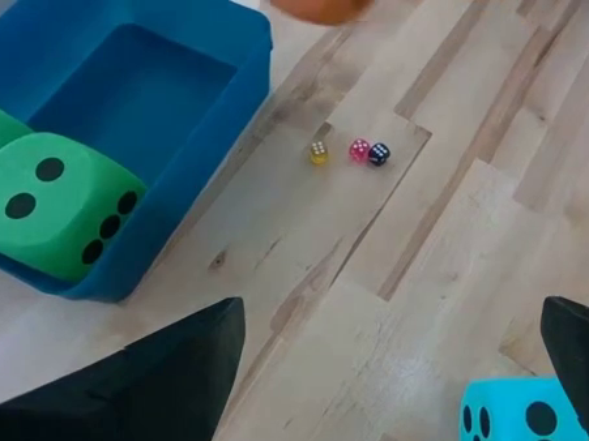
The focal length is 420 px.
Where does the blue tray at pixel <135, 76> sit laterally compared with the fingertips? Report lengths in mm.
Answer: 215 left
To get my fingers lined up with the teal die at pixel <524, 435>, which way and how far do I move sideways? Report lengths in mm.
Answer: 78 right
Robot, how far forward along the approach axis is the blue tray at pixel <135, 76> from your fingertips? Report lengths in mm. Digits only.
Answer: 315
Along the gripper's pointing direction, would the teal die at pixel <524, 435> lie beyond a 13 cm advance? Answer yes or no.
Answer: No.
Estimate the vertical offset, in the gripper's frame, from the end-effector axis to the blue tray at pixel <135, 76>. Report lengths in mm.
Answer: 64 up
